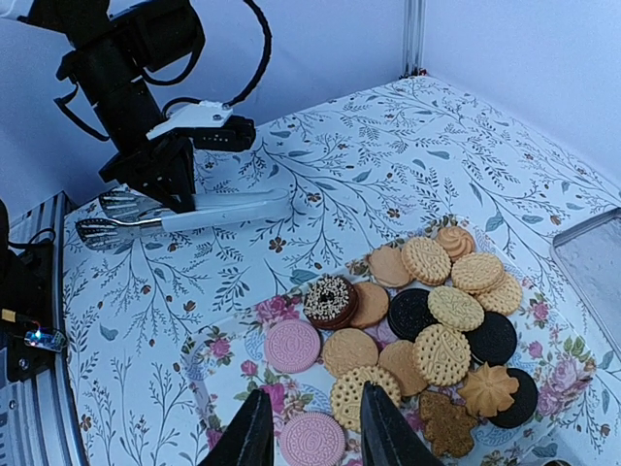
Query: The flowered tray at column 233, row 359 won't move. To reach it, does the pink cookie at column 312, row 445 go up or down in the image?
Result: Up
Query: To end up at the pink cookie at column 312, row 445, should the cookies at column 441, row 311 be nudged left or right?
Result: Left
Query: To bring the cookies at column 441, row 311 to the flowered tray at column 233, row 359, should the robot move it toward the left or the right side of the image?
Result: Left
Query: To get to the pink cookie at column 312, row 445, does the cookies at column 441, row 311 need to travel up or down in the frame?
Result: Down
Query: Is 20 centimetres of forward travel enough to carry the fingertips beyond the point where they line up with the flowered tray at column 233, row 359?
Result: Yes
